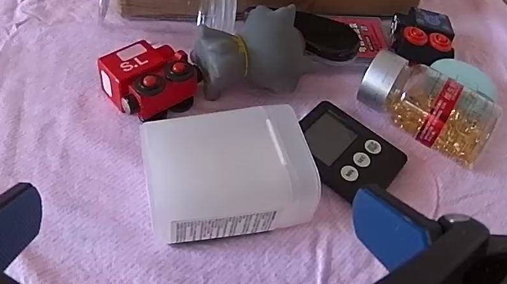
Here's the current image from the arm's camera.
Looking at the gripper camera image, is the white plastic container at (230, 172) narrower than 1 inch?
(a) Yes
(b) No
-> b
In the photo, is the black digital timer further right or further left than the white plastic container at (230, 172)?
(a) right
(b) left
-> a
